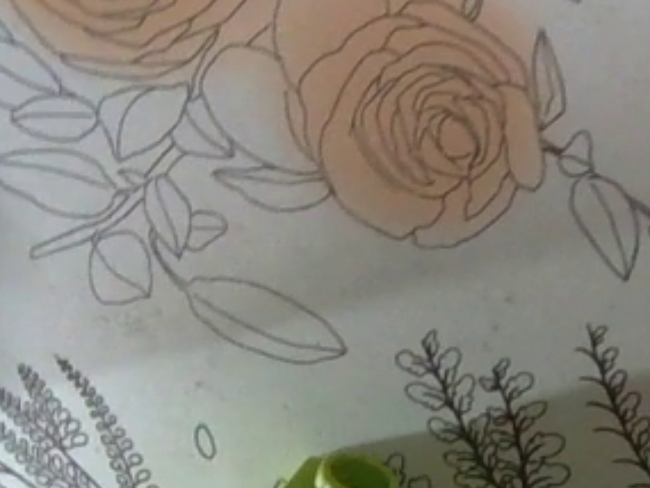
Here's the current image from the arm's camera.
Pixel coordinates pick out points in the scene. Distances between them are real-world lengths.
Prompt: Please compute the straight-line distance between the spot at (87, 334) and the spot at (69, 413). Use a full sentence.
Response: The direct distance between the spot at (87, 334) and the spot at (69, 413) works out to 1.1 centimetres.

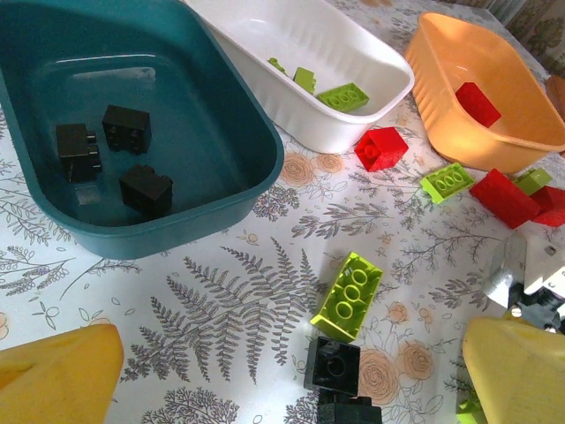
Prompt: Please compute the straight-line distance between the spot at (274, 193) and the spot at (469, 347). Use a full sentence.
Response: The direct distance between the spot at (274, 193) and the spot at (469, 347) works out to 23.9 centimetres.

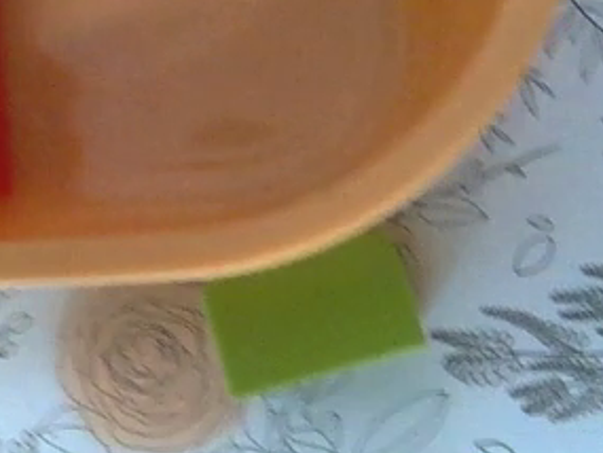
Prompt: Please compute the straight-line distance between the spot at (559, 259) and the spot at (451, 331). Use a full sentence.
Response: The direct distance between the spot at (559, 259) and the spot at (451, 331) works out to 2.4 centimetres.

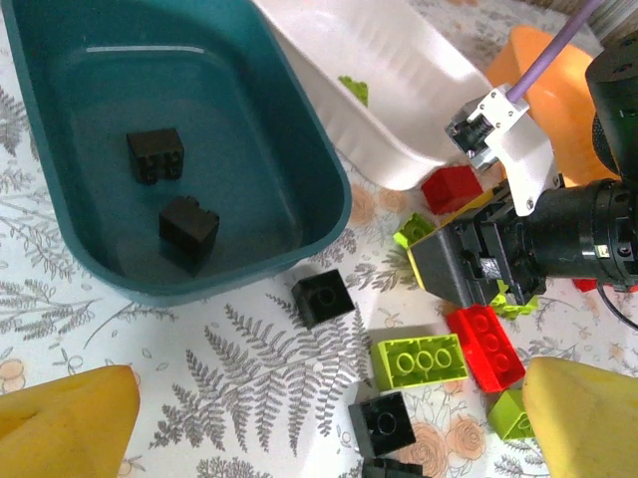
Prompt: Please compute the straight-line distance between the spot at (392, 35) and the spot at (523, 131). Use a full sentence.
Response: The direct distance between the spot at (392, 35) and the spot at (523, 131) works out to 23.6 centimetres.

